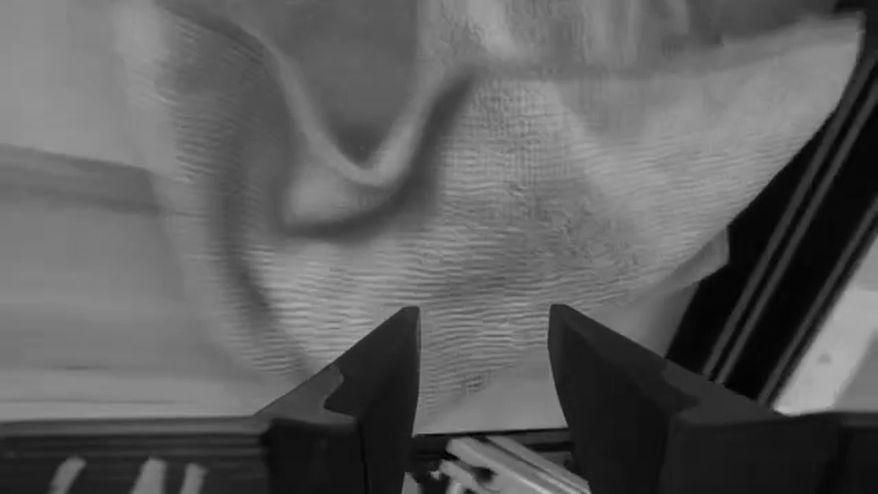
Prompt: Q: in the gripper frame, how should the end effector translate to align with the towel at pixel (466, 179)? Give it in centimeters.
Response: Adjust 0.3 cm left and 2.7 cm up.

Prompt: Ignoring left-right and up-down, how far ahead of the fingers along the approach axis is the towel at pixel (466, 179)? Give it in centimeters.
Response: 4.3 cm more.

